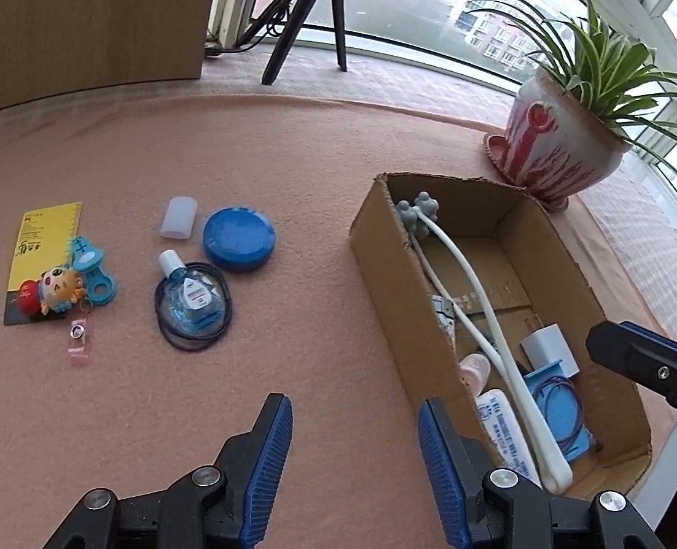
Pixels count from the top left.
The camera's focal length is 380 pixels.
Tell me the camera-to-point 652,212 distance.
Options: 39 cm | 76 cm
76 cm
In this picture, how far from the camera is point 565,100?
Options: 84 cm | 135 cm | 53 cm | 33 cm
33 cm
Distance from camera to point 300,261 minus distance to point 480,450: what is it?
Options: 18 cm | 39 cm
18 cm
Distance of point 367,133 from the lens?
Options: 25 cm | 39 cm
39 cm
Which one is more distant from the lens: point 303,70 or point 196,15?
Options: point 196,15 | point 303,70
point 303,70
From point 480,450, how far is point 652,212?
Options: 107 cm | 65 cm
107 cm
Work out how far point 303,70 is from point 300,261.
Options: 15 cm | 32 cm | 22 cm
32 cm
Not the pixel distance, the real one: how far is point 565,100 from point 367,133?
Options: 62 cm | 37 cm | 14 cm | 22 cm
22 cm
